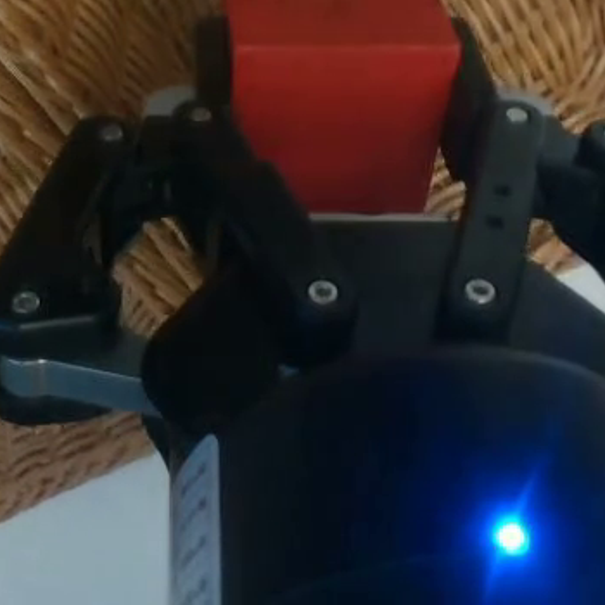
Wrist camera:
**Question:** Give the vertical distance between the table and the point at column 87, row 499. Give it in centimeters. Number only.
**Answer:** 0.0

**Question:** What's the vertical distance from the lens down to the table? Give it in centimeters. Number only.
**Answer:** 32.4

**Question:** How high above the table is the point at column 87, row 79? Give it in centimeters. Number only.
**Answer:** 5.1

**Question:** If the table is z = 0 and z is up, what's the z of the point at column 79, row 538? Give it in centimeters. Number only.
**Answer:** 0.0

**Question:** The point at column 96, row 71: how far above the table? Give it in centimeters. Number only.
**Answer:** 4.4

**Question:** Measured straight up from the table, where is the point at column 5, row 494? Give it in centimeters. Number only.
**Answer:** 6.1

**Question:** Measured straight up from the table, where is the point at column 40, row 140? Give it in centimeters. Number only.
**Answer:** 5.7

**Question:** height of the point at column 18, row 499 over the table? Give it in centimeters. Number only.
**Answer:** 6.2

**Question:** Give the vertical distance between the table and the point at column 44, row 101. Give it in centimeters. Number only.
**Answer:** 5.9

